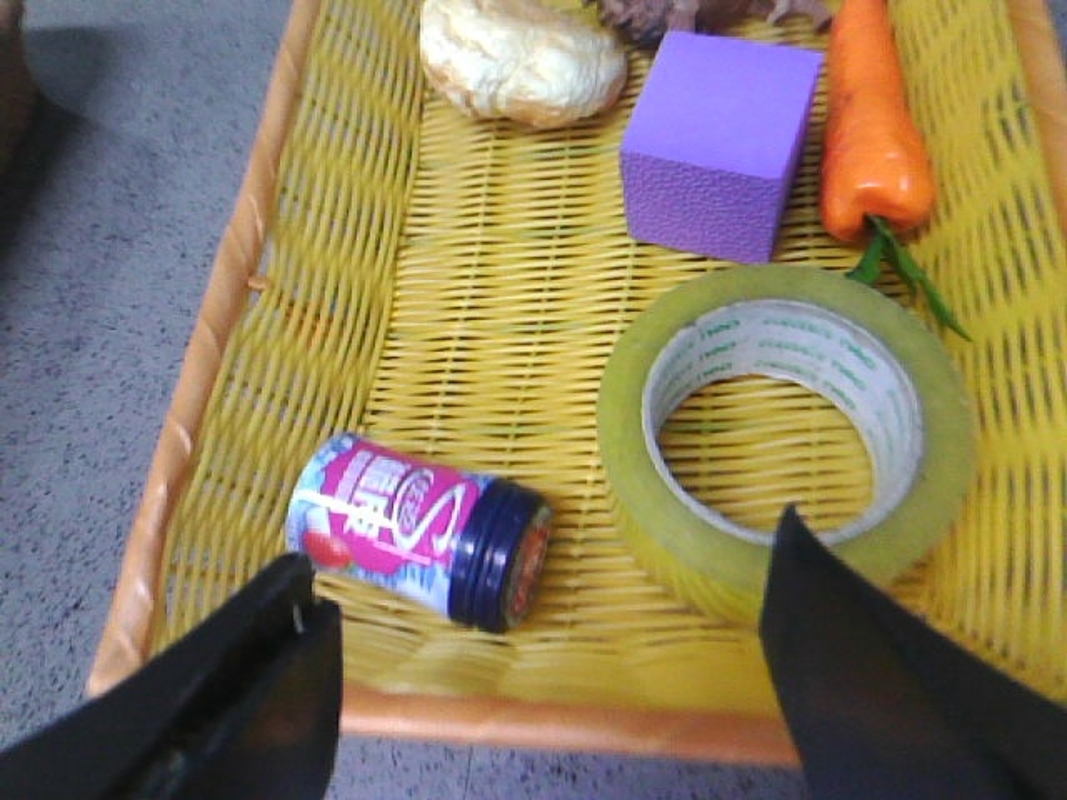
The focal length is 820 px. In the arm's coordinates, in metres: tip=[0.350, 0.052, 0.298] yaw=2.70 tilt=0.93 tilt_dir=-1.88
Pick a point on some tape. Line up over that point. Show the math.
Tape: pixel (812, 329)
Where the gripper would land: (624, 736)
Offset right in the image ≈ 0.070 m
Offset up in the image ≈ 0.125 m
Image right, in the arm's axes = (cos(yaw), sin(yaw)) = (cos(2.70), sin(2.70)) = (-0.904, 0.427)
Image up, in the arm's axes = (-sin(yaw), cos(yaw)) = (-0.427, -0.904)
Move = offset right × image right + offset up × image up = 0.070 × (-0.904, 0.427) + 0.125 × (-0.427, -0.904) = (-0.117, -0.083) m
Target = tip + move = (0.350, 0.052) + (-0.117, -0.083) = (0.233, -0.031) m
Length of the move = √((-0.117)² + (-0.083)²) = 0.143 m
Lined up before moving (within 0.02 m)? 0.143 ≥ 0.02, so no
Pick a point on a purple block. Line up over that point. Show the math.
Purple block: pixel (712, 140)
Where the gripper would land: (624, 736)
Offset right in the image ≈ 0.046 m
Offset up in the image ≈ 0.193 m
Image right, in the arm's axes = (cos(yaw), sin(yaw)) = (cos(2.70), sin(2.70)) = (-0.904, 0.427)
Image up, in the arm's axes = (-sin(yaw), cos(yaw)) = (-0.427, -0.904)
Move = offset right × image right + offset up × image up = 0.046 × (-0.904, 0.427) + 0.193 × (-0.427, -0.904) = (-0.124, -0.155) m
Target = tip + move = (0.350, 0.052) + (-0.124, -0.155) = (0.226, -0.103) m
Length of the move = √((-0.124)² + (-0.155)²) = 0.198 m
Lined up before moving (within 0.02 m)? 0.198 ≥ 0.02, so no
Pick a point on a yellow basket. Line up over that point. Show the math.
Yellow basket: pixel (430, 275)
Where the gripper would land: (624, 736)
Offset right in the image ≈ -0.076 m
Offset up in the image ≈ 0.196 m
Image right, in the arm's axes = (cos(yaw), sin(yaw)) = (cos(2.70), sin(2.70)) = (-0.904, 0.427)
Image up, in the arm's axes = (-sin(yaw), cos(yaw)) = (-0.427, -0.904)
Move = offset right × image right + offset up × image up = -0.076 × (-0.904, 0.427) + 0.196 × (-0.427, -0.904) = (-0.015, -0.210) m
Target = tip + move = (0.350, 0.052) + (-0.015, -0.210) = (0.335, -0.158) m
Length of the move = √((-0.015)² + (-0.210)²) = 0.211 m
Lined up before moving (within 0.02 m)? 0.211 ≥ 0.02, so no
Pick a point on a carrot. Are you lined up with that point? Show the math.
Carrot: pixel (879, 192)
Where the gripper would land: (624, 736)
Offset right in the image ≈ 0.103 m
Offset up in the image ≈ 0.180 m
Image right, in the arm's axes = (cos(yaw), sin(yaw)) = (cos(2.70), sin(2.70)) = (-0.904, 0.427)
Image up, in the arm's axes = (-sin(yaw), cos(yaw)) = (-0.427, -0.904)
Move = offset right × image right + offset up × image up = 0.103 × (-0.904, 0.427) + 0.180 × (-0.427, -0.904) = (-0.170, -0.119) m
Target = tip + move = (0.350, 0.052) + (-0.170, -0.119) = (0.180, -0.067) m
Length of the move = √((-0.170)² + (-0.119)²) = 0.208 m
Lined up (within 0.02 m)? 0.208 ≥ 0.02, so no
